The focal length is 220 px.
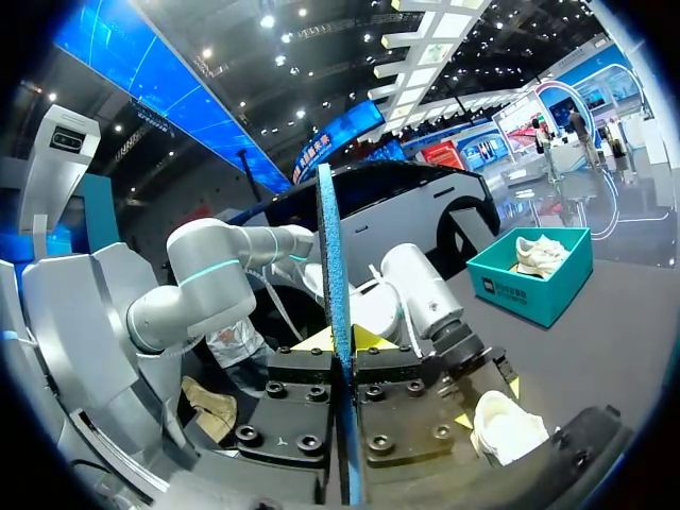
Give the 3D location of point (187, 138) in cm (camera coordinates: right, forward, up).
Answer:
(-450.4, 477.0, 304.2)

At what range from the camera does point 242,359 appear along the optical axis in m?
1.24

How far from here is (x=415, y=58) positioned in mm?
4520

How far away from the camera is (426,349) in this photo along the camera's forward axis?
595 mm

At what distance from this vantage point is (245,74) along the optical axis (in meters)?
3.92

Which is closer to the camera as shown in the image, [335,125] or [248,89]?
[248,89]

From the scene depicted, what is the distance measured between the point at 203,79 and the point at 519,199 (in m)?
8.28

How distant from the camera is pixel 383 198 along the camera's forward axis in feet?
9.18

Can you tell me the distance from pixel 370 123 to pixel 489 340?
248.30 inches

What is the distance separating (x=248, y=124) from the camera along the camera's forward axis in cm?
552.4

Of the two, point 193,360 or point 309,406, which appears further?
point 193,360

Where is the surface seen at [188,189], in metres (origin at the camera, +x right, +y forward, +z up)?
(-4.875, 5.667, 1.721)

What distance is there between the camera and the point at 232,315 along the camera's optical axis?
1.041 feet

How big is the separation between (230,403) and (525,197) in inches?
256.33

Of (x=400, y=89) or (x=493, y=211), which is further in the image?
(x=400, y=89)

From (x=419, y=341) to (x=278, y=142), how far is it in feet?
23.21

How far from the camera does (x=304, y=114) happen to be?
5.95 metres
